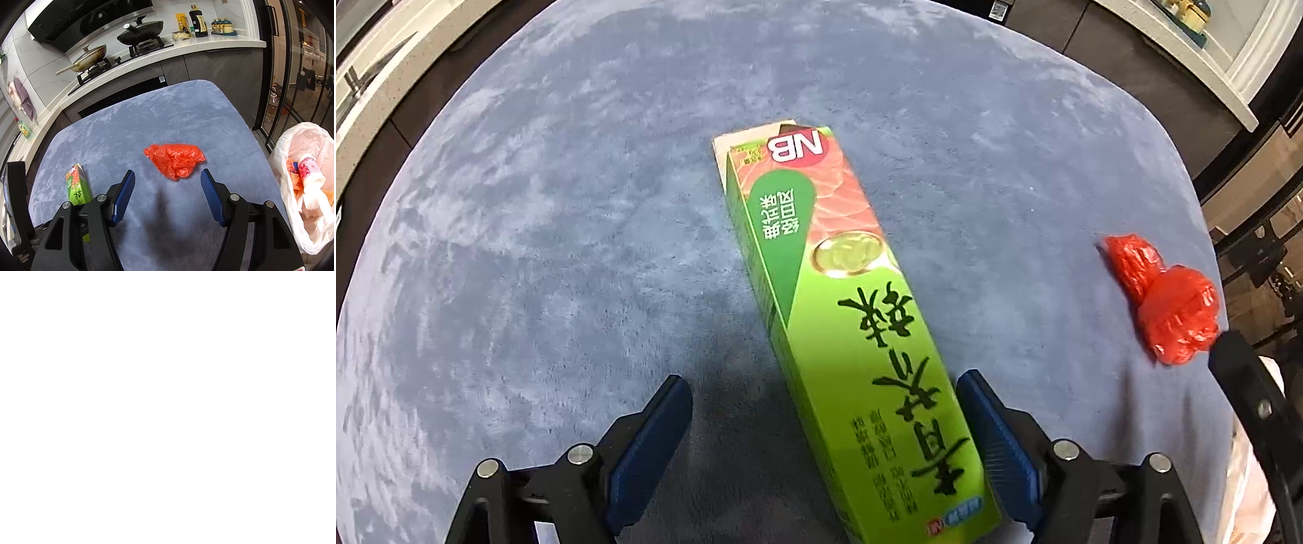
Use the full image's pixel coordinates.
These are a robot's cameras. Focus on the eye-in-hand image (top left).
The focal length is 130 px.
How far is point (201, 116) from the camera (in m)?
0.240
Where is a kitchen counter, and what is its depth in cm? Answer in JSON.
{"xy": [187, 48], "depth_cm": 49.1}
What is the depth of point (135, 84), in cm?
61.5
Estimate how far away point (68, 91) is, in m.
0.809
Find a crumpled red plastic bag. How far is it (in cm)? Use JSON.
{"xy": [176, 159], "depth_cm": 15.3}
